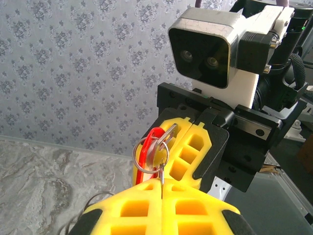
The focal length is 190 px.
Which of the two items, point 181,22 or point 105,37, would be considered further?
point 105,37

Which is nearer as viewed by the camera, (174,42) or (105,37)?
(174,42)

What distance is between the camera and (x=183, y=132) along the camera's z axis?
0.133 meters

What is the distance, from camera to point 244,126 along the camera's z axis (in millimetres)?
147

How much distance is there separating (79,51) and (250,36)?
59.1 cm

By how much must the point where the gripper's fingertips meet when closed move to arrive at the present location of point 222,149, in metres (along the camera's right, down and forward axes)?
(0.041, -0.014, 0.033)

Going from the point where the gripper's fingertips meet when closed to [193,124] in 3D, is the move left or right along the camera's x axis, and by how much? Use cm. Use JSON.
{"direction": "right", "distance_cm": 2.3}

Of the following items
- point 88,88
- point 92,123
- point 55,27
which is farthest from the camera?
point 92,123

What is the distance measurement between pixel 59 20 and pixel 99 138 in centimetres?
42.1

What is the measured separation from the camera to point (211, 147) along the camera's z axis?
0.404 feet

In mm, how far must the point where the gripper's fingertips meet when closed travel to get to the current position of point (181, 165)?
32

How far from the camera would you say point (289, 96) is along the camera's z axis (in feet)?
0.756

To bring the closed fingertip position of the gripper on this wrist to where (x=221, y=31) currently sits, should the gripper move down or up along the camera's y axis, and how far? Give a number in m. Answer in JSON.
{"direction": "up", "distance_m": 0.081}

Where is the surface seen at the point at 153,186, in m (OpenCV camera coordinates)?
(-0.002, 0.029, 0.082)

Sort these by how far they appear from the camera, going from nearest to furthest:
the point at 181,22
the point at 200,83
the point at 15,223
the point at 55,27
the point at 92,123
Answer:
the point at 181,22
the point at 200,83
the point at 15,223
the point at 55,27
the point at 92,123

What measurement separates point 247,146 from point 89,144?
714 millimetres

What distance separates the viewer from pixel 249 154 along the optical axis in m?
0.149

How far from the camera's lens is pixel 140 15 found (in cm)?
55.1

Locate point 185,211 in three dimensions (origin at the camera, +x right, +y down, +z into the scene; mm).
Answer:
(10, 36, 73)

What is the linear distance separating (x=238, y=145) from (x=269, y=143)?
0.023 m

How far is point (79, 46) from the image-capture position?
58.4 cm

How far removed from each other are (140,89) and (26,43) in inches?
14.56

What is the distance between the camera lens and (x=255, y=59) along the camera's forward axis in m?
0.111

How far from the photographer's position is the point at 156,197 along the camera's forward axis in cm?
7.2

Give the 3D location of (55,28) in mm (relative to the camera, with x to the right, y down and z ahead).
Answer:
(-304, -261, 555)

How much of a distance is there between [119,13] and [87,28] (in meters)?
0.106
